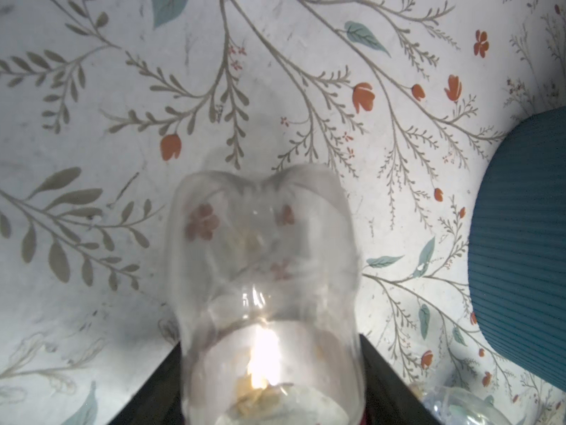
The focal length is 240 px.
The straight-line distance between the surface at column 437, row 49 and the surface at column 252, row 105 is 126 millimeters.
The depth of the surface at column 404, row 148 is 146 millimeters.
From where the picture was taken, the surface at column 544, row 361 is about 157 millimeters away.
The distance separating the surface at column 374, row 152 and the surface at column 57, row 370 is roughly 170 millimeters.
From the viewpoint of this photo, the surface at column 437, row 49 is 151 millimeters away.
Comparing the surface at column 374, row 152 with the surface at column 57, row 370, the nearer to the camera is the surface at column 57, row 370.
